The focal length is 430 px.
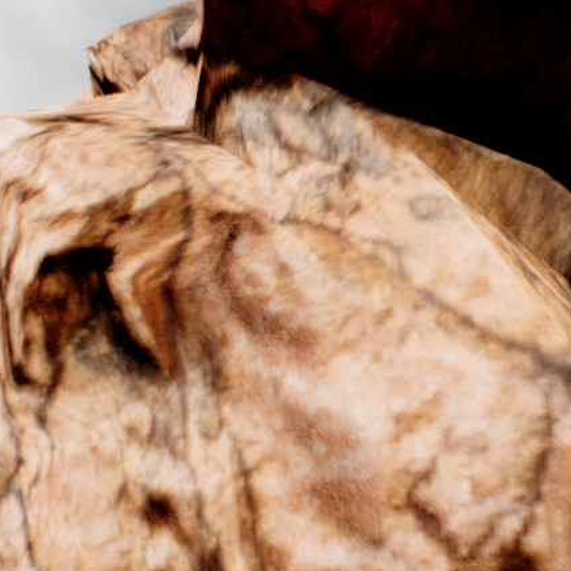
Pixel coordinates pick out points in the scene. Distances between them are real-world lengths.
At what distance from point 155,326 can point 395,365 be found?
205cm

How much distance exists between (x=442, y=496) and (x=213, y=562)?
2.11 metres

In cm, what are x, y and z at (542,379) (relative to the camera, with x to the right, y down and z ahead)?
(160, 57, 275)

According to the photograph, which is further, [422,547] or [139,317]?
[139,317]

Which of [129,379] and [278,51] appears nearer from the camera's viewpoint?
[129,379]

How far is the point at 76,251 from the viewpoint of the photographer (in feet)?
12.8

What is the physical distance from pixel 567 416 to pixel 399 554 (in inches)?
58.5

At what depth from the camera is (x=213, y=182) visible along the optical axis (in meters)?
4.45

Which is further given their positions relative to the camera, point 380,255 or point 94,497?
point 94,497

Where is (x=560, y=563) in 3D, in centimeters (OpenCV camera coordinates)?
(164, 165, 270)

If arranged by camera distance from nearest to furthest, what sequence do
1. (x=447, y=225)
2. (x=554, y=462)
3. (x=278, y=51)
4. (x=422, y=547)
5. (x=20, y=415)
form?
(x=554, y=462)
(x=422, y=547)
(x=447, y=225)
(x=278, y=51)
(x=20, y=415)

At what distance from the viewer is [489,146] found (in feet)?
13.4

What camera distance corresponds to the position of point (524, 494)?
2779 mm

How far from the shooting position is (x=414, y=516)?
3.08 m

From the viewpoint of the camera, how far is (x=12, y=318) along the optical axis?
14.8 ft

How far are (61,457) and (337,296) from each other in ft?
11.5

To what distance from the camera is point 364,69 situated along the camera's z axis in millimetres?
4470

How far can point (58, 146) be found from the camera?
4994mm

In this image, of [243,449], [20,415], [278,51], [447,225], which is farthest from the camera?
[20,415]

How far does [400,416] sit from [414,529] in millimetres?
757

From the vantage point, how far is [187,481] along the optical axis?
3952 mm

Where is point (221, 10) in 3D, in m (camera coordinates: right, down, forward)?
(-0.69, -2.99, 4.45)

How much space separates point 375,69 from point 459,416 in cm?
350
